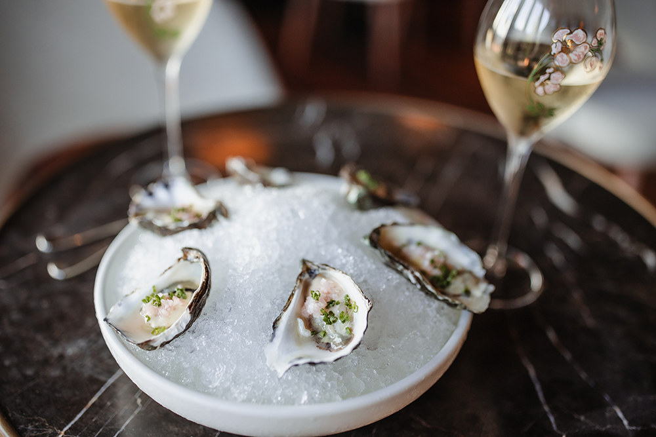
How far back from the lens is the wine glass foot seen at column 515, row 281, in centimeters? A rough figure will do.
47 cm.
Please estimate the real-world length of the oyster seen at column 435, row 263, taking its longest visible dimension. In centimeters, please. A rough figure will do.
7 cm.
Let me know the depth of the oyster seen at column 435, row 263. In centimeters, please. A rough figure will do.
40 cm.
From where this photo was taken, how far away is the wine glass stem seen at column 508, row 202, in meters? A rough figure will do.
0.48 m.
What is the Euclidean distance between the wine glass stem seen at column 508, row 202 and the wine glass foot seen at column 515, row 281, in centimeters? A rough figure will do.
5 cm.
